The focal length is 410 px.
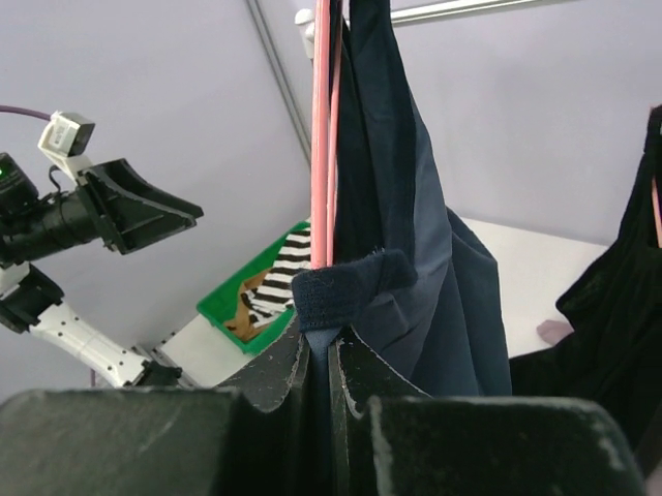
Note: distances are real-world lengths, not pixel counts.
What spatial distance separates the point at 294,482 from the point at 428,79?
0.92 m

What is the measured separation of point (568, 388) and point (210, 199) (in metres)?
0.91

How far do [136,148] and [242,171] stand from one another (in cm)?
29.6

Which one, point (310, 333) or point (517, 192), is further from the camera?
point (517, 192)

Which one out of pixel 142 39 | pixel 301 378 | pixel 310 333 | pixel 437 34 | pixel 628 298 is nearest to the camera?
pixel 301 378

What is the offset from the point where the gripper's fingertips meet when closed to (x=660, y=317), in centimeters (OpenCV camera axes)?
(28.9, 3.7, 19.8)

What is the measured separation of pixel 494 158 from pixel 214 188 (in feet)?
2.31

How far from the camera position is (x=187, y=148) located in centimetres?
101.2

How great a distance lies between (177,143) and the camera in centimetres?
98.9

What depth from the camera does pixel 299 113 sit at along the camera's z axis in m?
1.20

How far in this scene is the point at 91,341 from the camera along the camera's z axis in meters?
0.70

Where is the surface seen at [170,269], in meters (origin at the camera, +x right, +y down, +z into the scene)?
(-0.422, 0.047, 1.060)

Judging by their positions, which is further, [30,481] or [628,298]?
[628,298]

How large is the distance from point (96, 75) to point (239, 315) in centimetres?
60.4

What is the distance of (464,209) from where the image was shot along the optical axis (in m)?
1.02

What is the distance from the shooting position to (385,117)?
0.15m

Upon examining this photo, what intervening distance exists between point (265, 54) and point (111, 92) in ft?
1.38

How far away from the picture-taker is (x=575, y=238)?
86.7 cm

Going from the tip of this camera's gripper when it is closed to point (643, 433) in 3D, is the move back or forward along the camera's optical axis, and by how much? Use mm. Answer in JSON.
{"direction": "forward", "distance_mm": 262}

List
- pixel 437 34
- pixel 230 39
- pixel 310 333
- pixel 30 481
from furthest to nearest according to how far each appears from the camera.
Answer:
pixel 230 39
pixel 437 34
pixel 310 333
pixel 30 481

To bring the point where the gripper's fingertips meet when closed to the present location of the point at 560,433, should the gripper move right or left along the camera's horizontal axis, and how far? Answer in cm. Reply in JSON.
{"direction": "right", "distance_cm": 2.2}

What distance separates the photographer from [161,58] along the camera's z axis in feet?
3.01

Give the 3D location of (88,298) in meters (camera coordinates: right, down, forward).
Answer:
(-0.539, 0.104, 0.892)

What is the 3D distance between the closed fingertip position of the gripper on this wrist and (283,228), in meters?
1.16

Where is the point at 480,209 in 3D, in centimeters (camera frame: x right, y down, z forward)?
(36.6, -10.3, 99.0)

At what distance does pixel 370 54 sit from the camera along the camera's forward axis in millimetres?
144

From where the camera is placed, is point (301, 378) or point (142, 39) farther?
point (142, 39)
